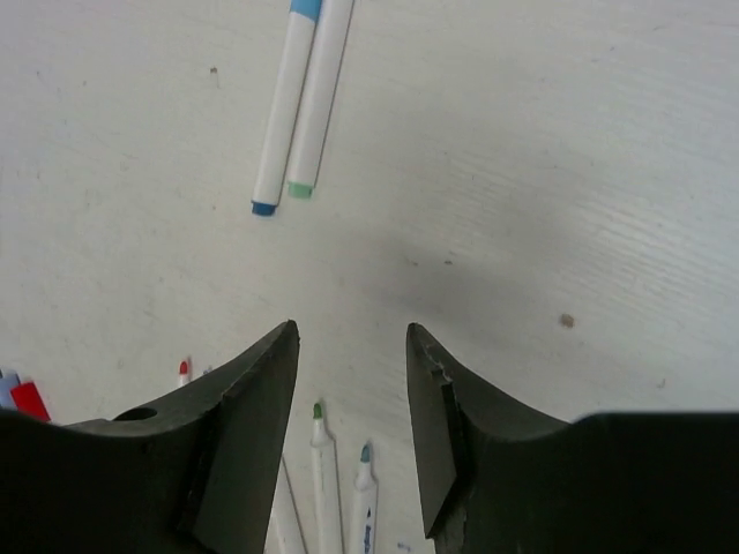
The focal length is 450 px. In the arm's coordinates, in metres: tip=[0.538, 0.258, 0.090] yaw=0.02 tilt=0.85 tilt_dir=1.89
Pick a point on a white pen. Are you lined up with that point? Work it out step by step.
White pen: pixel (321, 443)
Going straight down, the gripper lands at: (402, 308)
Offset right in the image ≈ -0.040 m
Offset up in the image ≈ -0.070 m
Image right, in the arm's axes = (cos(yaw), sin(yaw)) = (cos(0.02), sin(0.02)) = (1.000, 0.020)
Image up, in the arm's axes = (-sin(yaw), cos(yaw)) = (-0.020, 1.000)
Move = offset right × image right + offset up × image up = -0.040 × (1.000, 0.020) + (-0.070) × (-0.020, 1.000) = (-0.039, -0.071) m
New position = tip + move = (0.538, 0.258) + (-0.039, -0.071) = (0.499, 0.187) m
Distance to move = √((-0.039)² + (-0.071)²) = 0.081 m
Lined up (within 0.02 m)? 0.081 ≥ 0.02, so no
